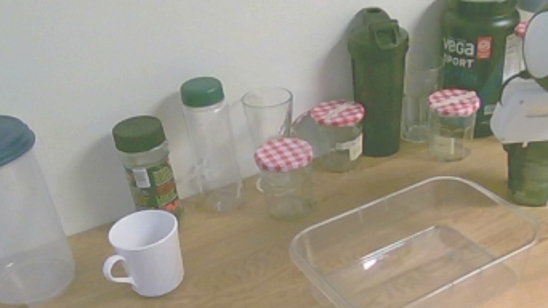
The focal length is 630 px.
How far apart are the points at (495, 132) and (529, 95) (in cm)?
6.1
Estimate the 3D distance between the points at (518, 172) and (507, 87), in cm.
13.7
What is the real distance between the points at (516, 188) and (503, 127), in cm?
12.0
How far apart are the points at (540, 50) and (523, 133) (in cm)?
19.5
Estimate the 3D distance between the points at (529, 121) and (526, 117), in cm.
0.7
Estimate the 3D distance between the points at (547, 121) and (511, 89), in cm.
6.7
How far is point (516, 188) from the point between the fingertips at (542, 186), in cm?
4.8
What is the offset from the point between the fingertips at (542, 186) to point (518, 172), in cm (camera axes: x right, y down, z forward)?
-4.7, -1.6, -4.2
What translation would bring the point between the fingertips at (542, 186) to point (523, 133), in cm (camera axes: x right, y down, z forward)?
-5.7, -5.8, -9.8
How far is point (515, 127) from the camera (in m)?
0.792
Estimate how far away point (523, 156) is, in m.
0.838
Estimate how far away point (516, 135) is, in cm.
80.1
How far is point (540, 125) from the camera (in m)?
0.797
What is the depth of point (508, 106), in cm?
77.0
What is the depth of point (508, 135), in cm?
79.9
